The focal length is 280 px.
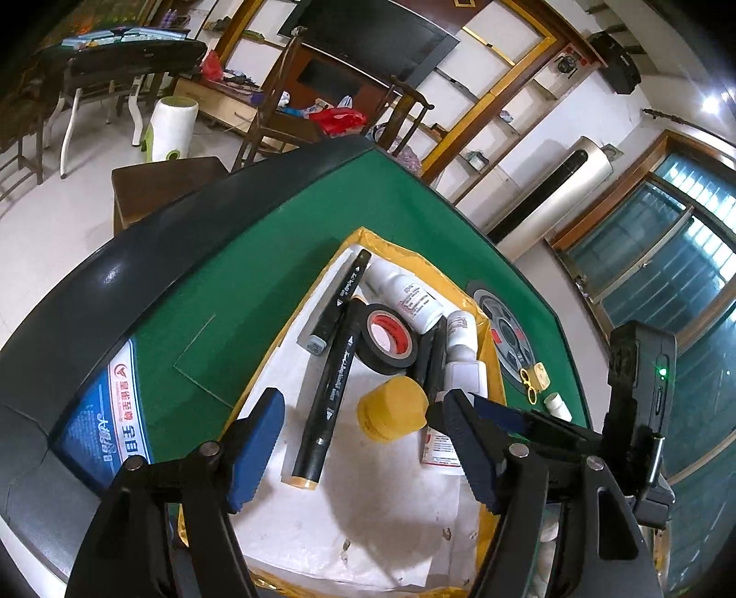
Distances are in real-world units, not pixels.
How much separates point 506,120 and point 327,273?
2.244 m

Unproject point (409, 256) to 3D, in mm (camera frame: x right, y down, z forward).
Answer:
(48, -64, 289)

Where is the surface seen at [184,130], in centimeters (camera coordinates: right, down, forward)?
(-97.2, -101.1, 104.8)

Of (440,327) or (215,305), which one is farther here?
(440,327)

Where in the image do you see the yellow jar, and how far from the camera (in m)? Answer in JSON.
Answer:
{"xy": [391, 410], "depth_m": 0.165}

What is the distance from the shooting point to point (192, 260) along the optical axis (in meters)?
0.170

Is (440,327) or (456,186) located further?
(456,186)

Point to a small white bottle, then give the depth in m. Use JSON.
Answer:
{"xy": [558, 407], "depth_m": 0.368}

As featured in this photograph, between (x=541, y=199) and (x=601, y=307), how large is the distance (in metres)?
0.871

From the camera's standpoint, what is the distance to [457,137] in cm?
176.9

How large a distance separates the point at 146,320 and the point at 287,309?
0.105 metres

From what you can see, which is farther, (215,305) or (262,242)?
(262,242)

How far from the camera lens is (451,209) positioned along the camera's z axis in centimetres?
71.2

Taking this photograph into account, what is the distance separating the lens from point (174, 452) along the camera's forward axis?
10.9cm

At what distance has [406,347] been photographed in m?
0.236

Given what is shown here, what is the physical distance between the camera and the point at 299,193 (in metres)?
0.309

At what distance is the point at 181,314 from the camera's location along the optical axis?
0.499 feet

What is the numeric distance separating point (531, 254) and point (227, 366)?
2.455m

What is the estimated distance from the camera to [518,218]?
5.833 ft
